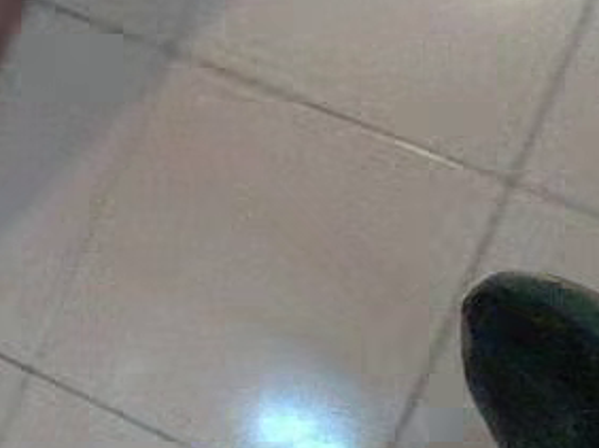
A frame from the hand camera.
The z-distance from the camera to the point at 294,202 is 693 millimeters.
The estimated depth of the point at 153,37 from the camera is 719 millimeters.
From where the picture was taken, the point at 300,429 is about 676 millimeters away.
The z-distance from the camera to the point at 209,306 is 688 millimeters.
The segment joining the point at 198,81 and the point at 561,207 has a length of 296 millimeters.
